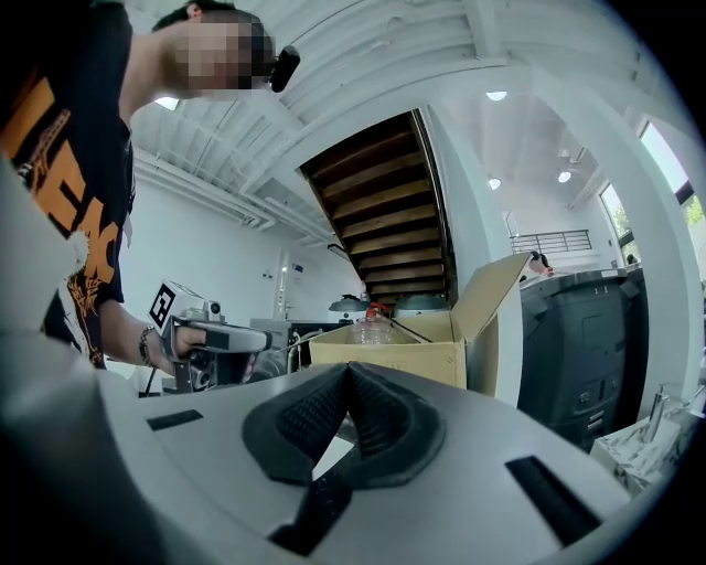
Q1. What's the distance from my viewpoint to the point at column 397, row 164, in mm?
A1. The depth is 1394 mm.

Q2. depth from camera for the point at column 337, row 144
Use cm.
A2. Its depth is about 151.7 cm.

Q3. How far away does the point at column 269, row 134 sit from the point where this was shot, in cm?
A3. Maybe 126.5 cm.

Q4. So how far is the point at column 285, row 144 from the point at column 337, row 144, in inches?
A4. Straight line: 23.4 in.

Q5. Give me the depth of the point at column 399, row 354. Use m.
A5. 0.419 m, roughly.

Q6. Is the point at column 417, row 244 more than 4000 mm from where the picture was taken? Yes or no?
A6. No.

